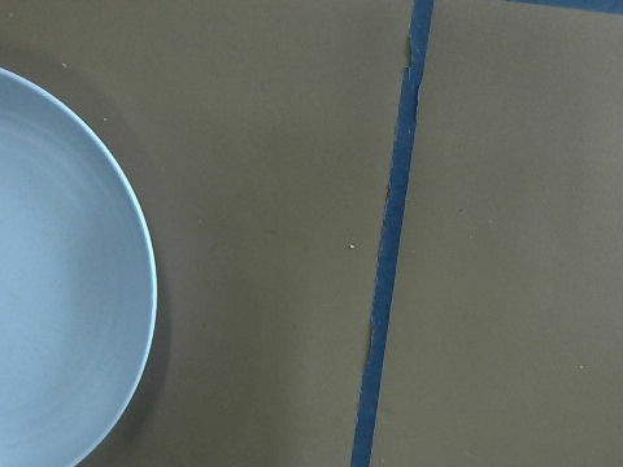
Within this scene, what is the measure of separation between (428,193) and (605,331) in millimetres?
119

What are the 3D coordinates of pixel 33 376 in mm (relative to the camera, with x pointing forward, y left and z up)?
(323, 145, -75)

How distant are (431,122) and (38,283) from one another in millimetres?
220

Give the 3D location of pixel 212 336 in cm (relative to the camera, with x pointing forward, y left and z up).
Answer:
(32.3, 5.3, -5.5)

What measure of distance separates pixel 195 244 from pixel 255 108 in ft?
0.255

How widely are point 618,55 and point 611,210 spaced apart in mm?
80

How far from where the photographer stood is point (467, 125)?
30.4 cm

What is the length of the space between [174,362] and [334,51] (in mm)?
184

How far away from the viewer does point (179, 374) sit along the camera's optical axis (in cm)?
32.6

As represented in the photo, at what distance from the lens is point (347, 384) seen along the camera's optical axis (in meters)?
0.319

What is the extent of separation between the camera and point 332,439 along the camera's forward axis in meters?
0.322

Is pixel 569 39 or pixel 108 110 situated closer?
pixel 569 39

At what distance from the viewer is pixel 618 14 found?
11.58 inches

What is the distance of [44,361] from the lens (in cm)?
32.2

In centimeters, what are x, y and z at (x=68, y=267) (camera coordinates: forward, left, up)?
(31.8, 12.5, -1.8)

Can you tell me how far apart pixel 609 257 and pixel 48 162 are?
292 mm

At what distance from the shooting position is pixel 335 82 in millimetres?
308

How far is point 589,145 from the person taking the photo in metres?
0.300

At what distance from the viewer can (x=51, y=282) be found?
0.320 m

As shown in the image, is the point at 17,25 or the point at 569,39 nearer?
the point at 569,39
